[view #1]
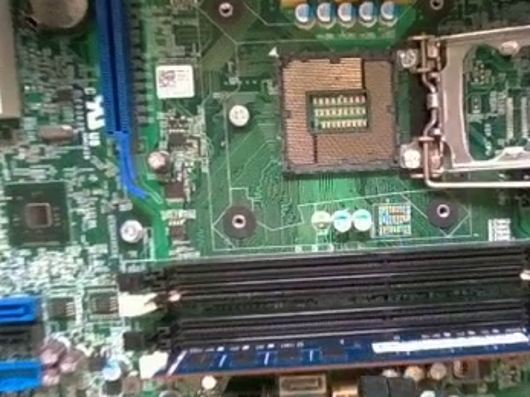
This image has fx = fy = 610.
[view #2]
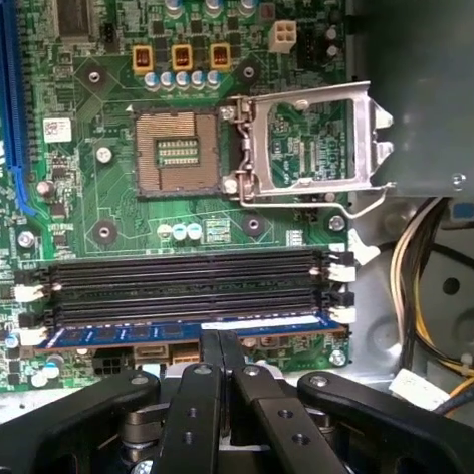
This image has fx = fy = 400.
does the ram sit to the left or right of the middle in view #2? left
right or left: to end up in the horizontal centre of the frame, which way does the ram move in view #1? left
